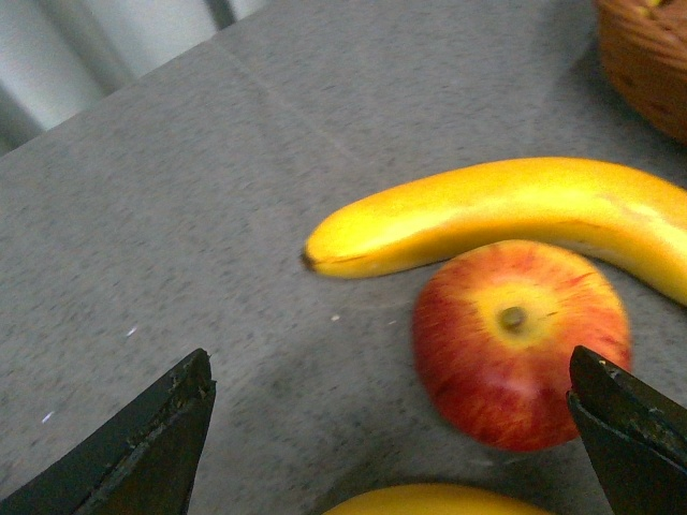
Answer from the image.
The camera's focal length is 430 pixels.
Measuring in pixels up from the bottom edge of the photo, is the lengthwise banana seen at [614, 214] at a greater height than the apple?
yes

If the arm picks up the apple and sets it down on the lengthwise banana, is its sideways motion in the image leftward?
no

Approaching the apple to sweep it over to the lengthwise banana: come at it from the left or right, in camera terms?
left

